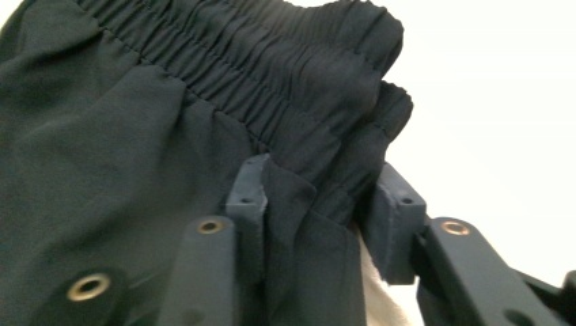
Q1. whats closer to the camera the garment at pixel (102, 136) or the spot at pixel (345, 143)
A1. the spot at pixel (345, 143)

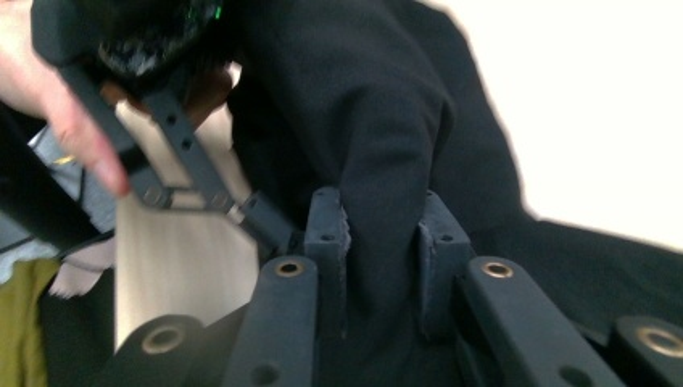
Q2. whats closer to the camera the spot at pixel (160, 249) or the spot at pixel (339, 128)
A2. the spot at pixel (339, 128)

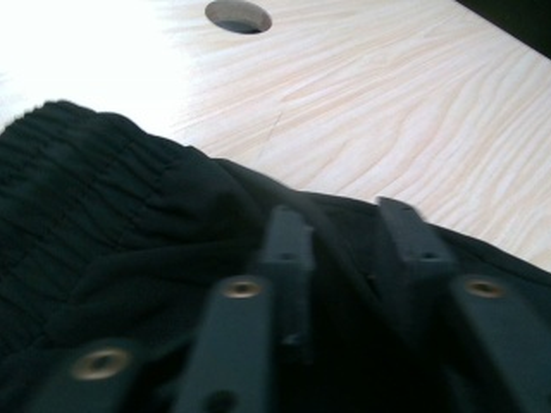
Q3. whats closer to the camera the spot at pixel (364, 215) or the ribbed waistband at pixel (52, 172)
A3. the ribbed waistband at pixel (52, 172)

